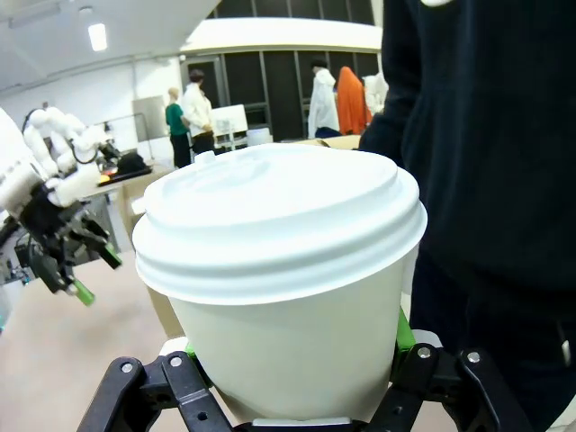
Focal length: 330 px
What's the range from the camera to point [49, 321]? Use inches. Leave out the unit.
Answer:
20
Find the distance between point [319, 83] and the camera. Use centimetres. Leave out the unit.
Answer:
347
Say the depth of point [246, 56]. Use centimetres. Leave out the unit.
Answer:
589
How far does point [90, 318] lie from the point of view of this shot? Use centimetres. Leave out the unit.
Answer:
51
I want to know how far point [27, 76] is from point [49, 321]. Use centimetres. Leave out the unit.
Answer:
573
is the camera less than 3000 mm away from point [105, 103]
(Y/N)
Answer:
N.
